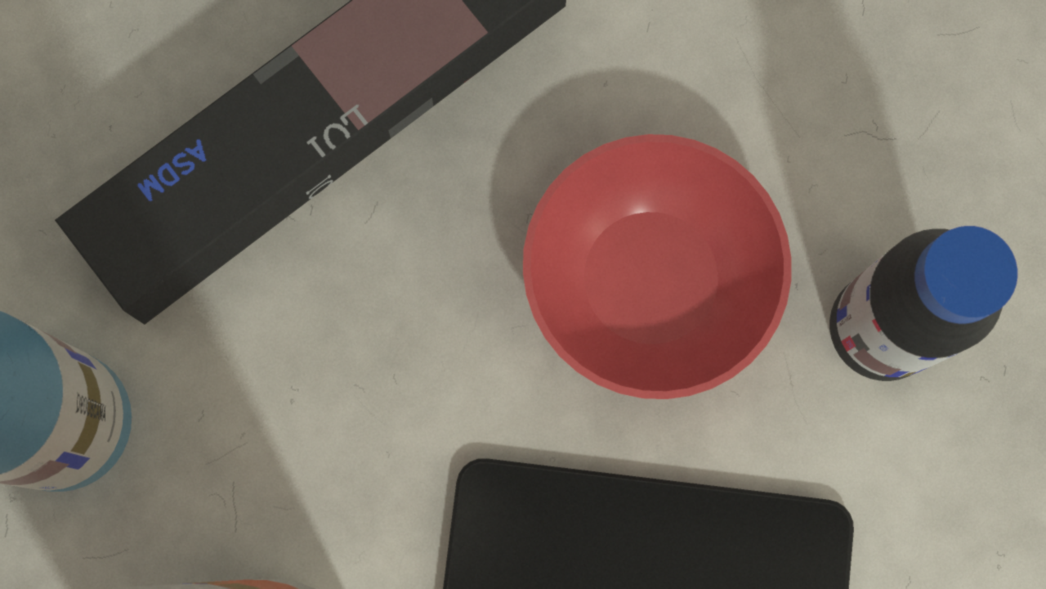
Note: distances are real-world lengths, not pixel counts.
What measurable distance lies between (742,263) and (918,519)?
12.0 centimetres

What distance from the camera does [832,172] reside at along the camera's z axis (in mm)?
658

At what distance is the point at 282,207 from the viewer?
636 millimetres

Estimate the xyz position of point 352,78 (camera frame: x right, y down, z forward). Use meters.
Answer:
(-0.065, -0.082, 0.624)

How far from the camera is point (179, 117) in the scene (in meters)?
0.660

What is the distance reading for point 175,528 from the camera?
0.633 metres

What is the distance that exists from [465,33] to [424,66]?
0.067 feet

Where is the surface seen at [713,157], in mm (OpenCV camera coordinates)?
(73, -52, 627)

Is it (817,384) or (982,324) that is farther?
(817,384)

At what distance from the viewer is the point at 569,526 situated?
0.626 metres

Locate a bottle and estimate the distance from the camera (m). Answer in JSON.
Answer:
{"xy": [923, 302], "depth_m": 0.537}

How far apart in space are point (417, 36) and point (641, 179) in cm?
10.3

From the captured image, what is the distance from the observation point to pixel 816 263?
65.2cm

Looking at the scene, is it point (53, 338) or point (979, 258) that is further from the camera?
point (53, 338)

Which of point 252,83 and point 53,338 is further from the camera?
point 252,83

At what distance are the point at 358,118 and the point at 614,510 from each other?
17.8 centimetres

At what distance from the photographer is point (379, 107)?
622 mm

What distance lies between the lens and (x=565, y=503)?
24.71 inches
